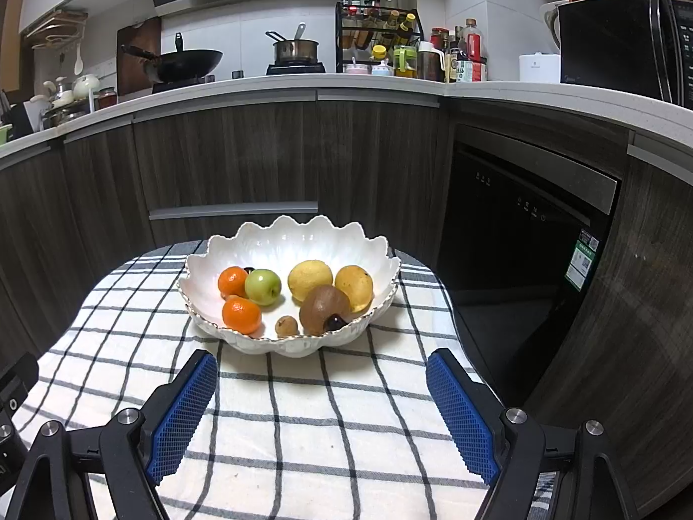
Q: If depth is the z coordinate along the optical axis, pointing away from the lens, is the depth of the black dishwasher higher than that of the dark small fruit seen at (x=335, y=322)?
A: Yes
Q: Which is horizontally closer to the image's left edge, the dark small fruit seen at (x=335, y=322) or the black dishwasher?
A: The dark small fruit
Q: For which would a laser rangefinder at the camera measure a longer light flight time: the green apple or the wok?
A: The wok
Q: Splitting the image with a vertical line between the wok and the black dishwasher, is the black dishwasher in the right or left part?
A: Right
Q: If the screen darkens row by row starting at the top, which of the lemon or the wok goes dark first?
A: The wok
Q: A horizontal line sweeps up the photo from the bottom edge. Which of the small brown round fruit seen at (x=287, y=326) or the wok does it touch first?
A: The small brown round fruit
